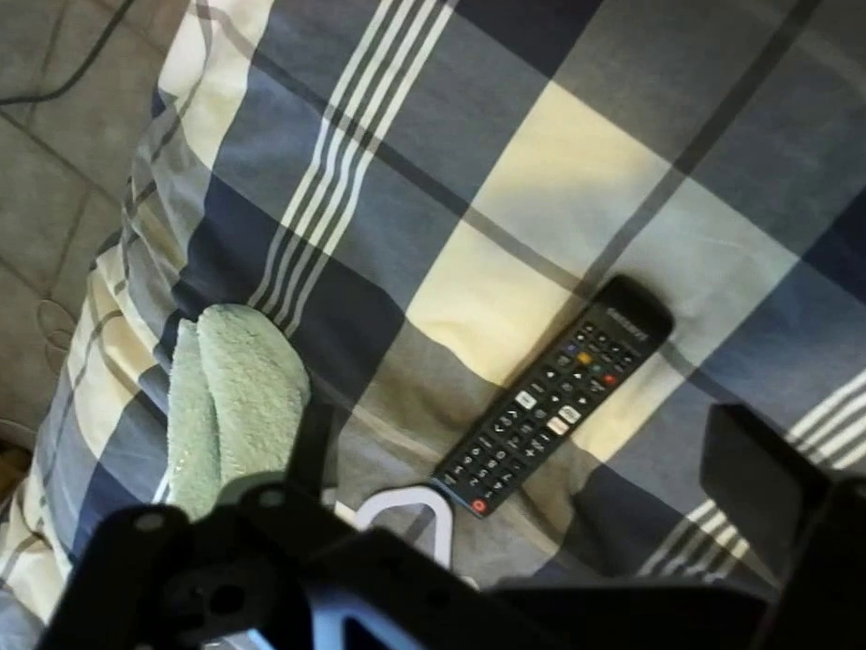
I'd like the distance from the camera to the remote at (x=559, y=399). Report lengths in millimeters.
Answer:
Close to 384 mm.
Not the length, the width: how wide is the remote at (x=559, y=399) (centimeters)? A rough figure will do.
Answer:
Approximately 4 cm.
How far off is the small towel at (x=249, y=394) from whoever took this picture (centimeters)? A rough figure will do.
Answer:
43 cm, roughly.
